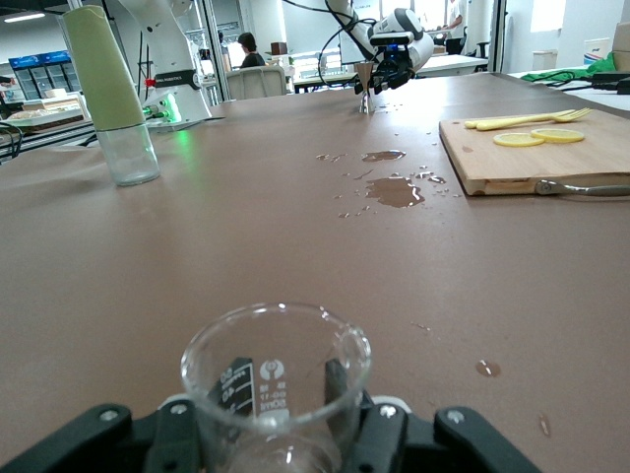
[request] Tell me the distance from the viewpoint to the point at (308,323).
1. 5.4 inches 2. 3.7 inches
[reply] 1
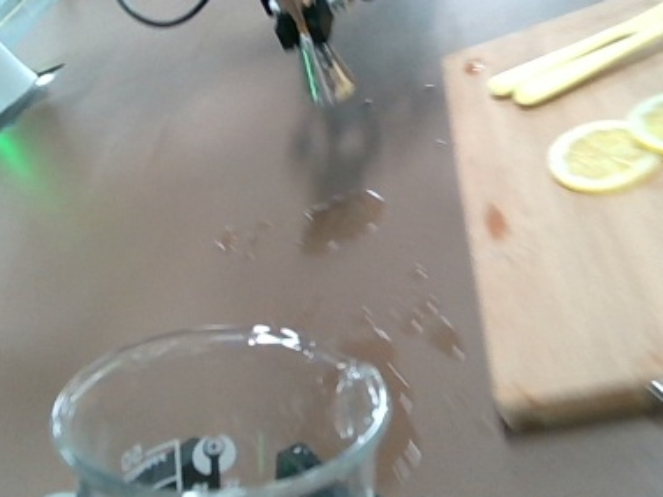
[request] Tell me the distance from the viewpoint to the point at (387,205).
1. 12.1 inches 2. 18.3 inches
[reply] 2
